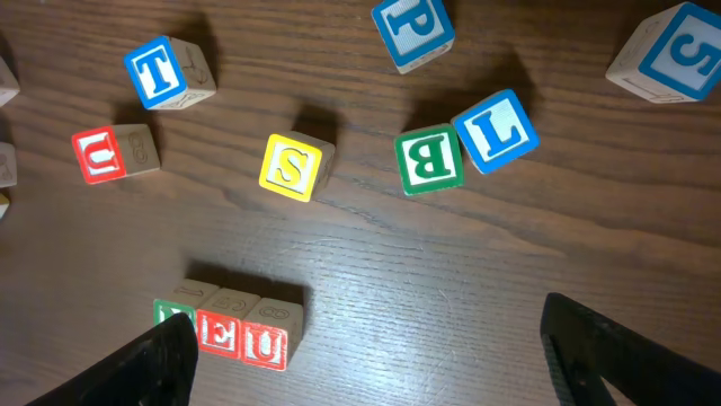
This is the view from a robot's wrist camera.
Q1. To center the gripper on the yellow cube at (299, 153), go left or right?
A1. left

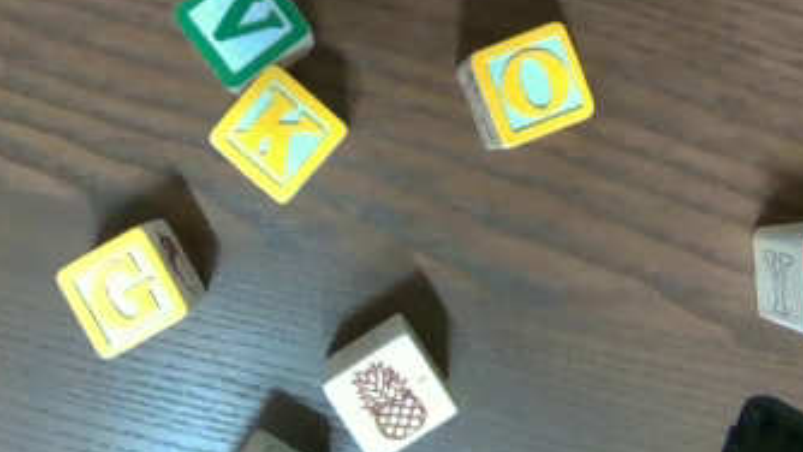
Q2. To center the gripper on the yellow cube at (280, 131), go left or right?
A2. left

